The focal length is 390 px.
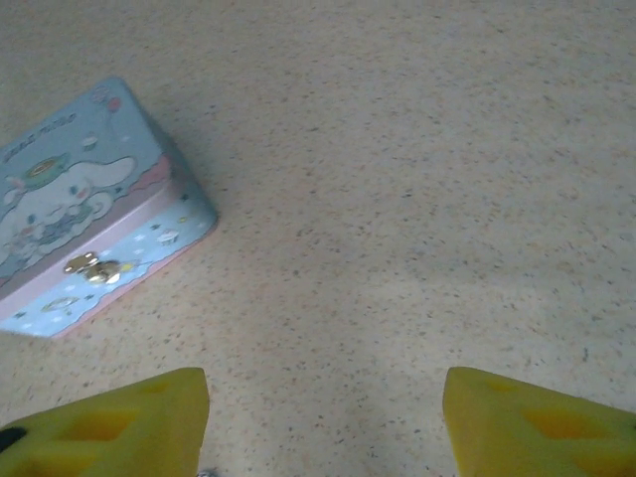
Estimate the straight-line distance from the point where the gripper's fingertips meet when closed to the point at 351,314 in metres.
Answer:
0.179

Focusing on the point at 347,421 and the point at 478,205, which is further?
the point at 478,205

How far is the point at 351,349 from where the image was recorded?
26.1cm

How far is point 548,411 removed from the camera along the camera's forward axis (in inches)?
2.81

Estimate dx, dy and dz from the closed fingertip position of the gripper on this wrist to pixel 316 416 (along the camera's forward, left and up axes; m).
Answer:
(0.157, 0.003, -0.078)

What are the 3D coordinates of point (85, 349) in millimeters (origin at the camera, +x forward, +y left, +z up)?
(304, 184, -84)

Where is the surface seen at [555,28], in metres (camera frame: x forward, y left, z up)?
(0.322, -0.197, 0.179)

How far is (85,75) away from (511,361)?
49.9 centimetres

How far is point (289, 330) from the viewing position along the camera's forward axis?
0.275m

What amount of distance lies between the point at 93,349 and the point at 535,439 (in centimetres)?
32.5

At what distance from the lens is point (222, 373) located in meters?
0.274

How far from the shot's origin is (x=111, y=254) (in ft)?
0.880

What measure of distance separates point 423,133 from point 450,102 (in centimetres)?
3.6

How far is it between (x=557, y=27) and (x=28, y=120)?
53.0 cm

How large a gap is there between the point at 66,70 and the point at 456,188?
450 mm

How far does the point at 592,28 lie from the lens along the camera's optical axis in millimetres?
314

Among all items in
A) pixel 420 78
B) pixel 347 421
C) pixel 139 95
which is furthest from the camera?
pixel 139 95

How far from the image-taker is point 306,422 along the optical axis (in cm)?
25.0

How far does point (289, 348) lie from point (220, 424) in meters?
0.068

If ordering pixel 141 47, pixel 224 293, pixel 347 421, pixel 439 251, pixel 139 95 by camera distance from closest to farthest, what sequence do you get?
pixel 347 421
pixel 439 251
pixel 224 293
pixel 139 95
pixel 141 47

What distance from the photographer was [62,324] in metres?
0.299

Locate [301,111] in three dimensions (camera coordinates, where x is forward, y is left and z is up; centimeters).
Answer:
(34.5, 1.6, 11.6)

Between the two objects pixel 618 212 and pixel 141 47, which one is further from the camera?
pixel 141 47

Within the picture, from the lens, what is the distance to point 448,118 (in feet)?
1.021

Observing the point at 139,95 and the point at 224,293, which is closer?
the point at 224,293

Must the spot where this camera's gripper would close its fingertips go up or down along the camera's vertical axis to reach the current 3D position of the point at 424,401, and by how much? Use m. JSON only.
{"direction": "down", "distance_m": 0.064}

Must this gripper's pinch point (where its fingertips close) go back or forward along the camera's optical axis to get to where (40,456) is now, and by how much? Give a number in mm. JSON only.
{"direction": "back", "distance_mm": 33}
